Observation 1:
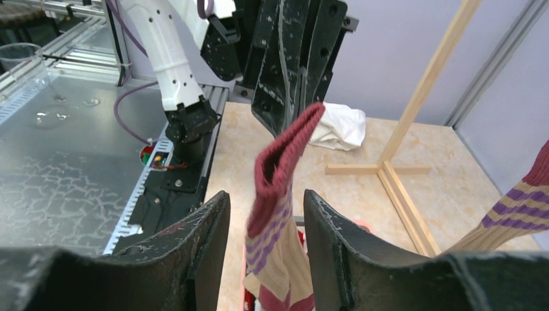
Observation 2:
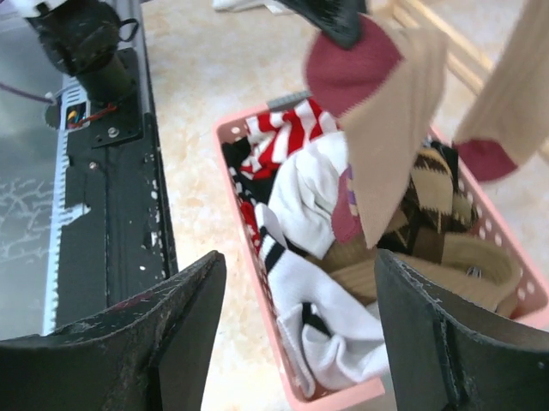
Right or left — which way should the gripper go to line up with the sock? Right.
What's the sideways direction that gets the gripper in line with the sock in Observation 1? Right.
